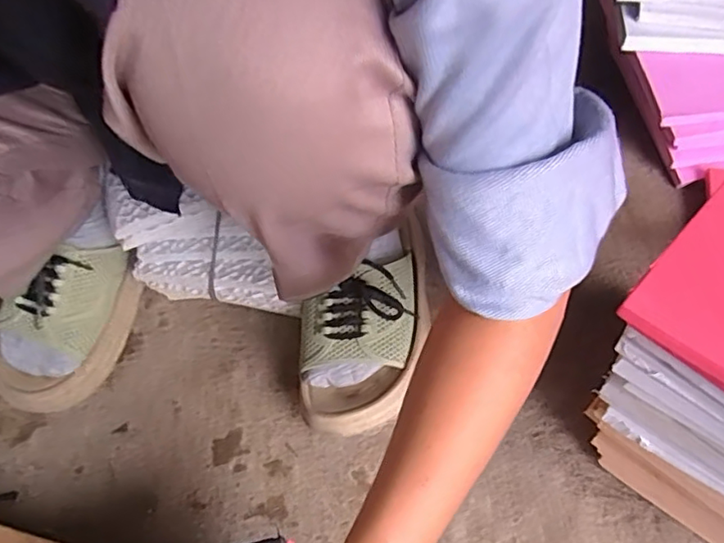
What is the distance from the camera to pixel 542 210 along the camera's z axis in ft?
0.784

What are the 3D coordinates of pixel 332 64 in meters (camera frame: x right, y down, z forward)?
(-0.007, -0.064, 0.202)

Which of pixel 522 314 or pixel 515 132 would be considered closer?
pixel 515 132

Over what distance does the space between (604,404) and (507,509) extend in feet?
0.446

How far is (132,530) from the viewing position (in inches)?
19.15

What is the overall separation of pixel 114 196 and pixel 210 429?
204mm

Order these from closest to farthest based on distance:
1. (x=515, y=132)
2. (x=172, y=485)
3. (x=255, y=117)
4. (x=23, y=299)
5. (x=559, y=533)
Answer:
(x=255, y=117)
(x=515, y=132)
(x=559, y=533)
(x=172, y=485)
(x=23, y=299)

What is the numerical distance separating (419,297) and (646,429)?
0.816 feet

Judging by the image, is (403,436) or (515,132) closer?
(515,132)

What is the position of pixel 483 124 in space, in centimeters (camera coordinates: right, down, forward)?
(4.6, -5.3, 22.3)

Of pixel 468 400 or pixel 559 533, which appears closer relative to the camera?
pixel 468 400

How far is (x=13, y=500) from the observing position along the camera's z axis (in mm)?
521

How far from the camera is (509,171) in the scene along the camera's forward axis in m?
0.229

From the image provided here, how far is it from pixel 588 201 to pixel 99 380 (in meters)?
0.474

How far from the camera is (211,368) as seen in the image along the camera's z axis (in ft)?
1.847

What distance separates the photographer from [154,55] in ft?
0.656

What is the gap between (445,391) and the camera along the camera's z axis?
0.266 metres

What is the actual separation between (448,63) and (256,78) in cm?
6.3

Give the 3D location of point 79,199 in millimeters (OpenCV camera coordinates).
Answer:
(-214, -51, 522)

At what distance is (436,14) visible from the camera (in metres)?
0.195

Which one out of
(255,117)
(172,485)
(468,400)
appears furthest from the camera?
(172,485)

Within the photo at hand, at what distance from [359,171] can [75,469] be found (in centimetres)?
43.2

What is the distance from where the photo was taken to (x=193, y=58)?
0.650ft
